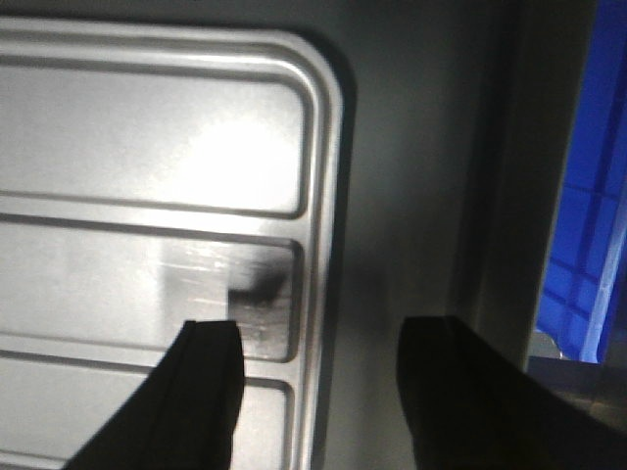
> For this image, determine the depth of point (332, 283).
13.7 cm
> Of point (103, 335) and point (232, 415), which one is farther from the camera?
point (103, 335)
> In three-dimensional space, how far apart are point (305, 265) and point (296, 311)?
1.4 cm
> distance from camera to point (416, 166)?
12.8 cm
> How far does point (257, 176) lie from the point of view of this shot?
12.9 cm
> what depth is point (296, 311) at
13.8 cm
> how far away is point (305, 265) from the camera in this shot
13.4 cm
